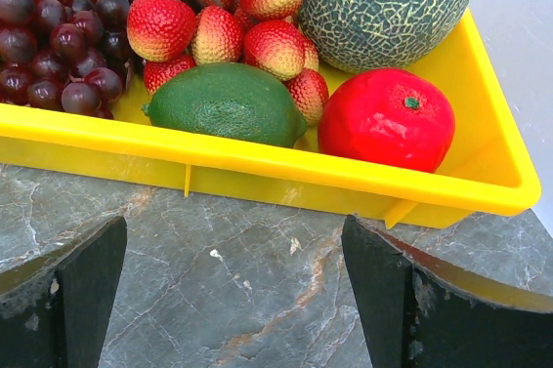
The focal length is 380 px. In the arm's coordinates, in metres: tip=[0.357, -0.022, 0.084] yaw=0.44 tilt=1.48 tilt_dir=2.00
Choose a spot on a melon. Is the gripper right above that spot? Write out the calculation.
Melon: pixel (380, 5)
Going straight down, the gripper lands at: (214, 288)
Gap right in the image: about 0.089 m
Gap up in the image: about 0.148 m
Image right, in the arm's axes = (cos(yaw), sin(yaw)) = (cos(0.44), sin(0.44)) = (0.905, 0.426)
Image up, in the arm's axes = (-sin(yaw), cos(yaw)) = (-0.426, 0.905)
Move = gap right * image right + gap up * image up = 0.089 * (0.905, 0.426) + 0.148 * (-0.426, 0.905) = (0.017, 0.172) m
Target = tip + move = (0.357, -0.022) + (0.017, 0.172) = (0.374, 0.150) m
Distance to move = sqrt(0.017^2 + 0.172^2) = 0.173 m
Lined up (within 0.02 m)? 0.173 >= 0.02, so no
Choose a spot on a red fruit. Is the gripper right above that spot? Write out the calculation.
Red fruit: pixel (160, 21)
Going straight down, the gripper lands at: (214, 288)
Gap right in the image: about -0.040 m
Gap up in the image: about 0.123 m
Image right, in the arm's axes = (cos(yaw), sin(yaw)) = (cos(0.44), sin(0.44)) = (0.905, 0.426)
Image up, in the arm's axes = (-sin(yaw), cos(yaw)) = (-0.426, 0.905)
Move = gap right * image right + gap up * image up = -0.040 * (0.905, 0.426) + 0.123 * (-0.426, 0.905) = (-0.089, 0.094) m
Target = tip + move = (0.357, -0.022) + (-0.089, 0.094) = (0.268, 0.072) m
Distance to move = sqrt((-0.089)^2 + 0.094^2) = 0.129 m
Lined up (within 0.02 m)? 0.129 >= 0.02, so no
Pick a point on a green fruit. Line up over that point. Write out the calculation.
Green fruit: pixel (228, 100)
Going straight down, the gripper lands at: (214, 288)
Gap right in the image: about -0.001 m
Gap up in the image: about 0.078 m
Image right, in the arm's axes = (cos(yaw), sin(yaw)) = (cos(0.44), sin(0.44)) = (0.905, 0.426)
Image up, in the arm's axes = (-sin(yaw), cos(yaw)) = (-0.426, 0.905)
Move = gap right * image right + gap up * image up = -0.001 * (0.905, 0.426) + 0.078 * (-0.426, 0.905) = (-0.034, 0.070) m
Target = tip + move = (0.357, -0.022) + (-0.034, 0.070) = (0.323, 0.048) m
Distance to move = sqrt((-0.034)^2 + 0.070^2) = 0.078 m
Already lined up (within 0.02 m)? 0.078 >= 0.02, so no
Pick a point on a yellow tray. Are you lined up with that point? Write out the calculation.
Yellow tray: pixel (487, 175)
Going straight down, the gripper lands at: (214, 288)
Gap right in the image: about 0.154 m
Gap up in the image: about 0.057 m
Image right, in the arm's axes = (cos(yaw), sin(yaw)) = (cos(0.44), sin(0.44)) = (0.905, 0.426)
Image up, in the arm's axes = (-sin(yaw), cos(yaw)) = (-0.426, 0.905)
Move = gap right * image right + gap up * image up = 0.154 * (0.905, 0.426) + 0.057 * (-0.426, 0.905) = (0.115, 0.117) m
Target = tip + move = (0.357, -0.022) + (0.115, 0.117) = (0.472, 0.095) m
Distance to move = sqrt(0.115^2 + 0.117^2) = 0.164 m
Lined up (within 0.02 m)? 0.164 >= 0.02, so no
